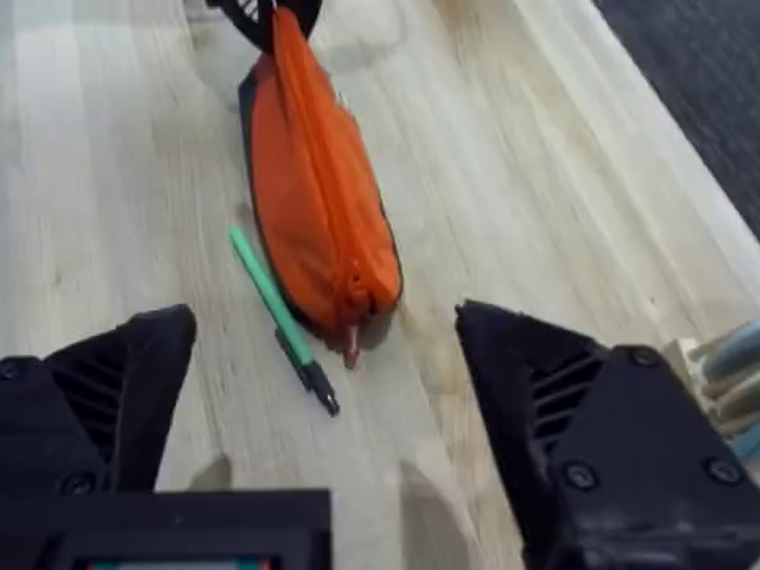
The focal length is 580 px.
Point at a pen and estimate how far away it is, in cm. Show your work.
Pixel: (288, 333)
Edges: (230, 231), (333, 415)
Apparent span = sqrt((333 - 230)**2 + (415 - 231)**2) = 211 px
Physical span ~ 14.3 cm
Depth = focal length * physical span / apparent span = 580 * 14.3 / 211 = 39.3 cm
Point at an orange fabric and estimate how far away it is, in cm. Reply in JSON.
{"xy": [326, 235], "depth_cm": 32.0}
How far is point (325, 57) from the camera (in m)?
0.500
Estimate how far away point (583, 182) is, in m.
0.472
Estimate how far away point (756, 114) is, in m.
1.901
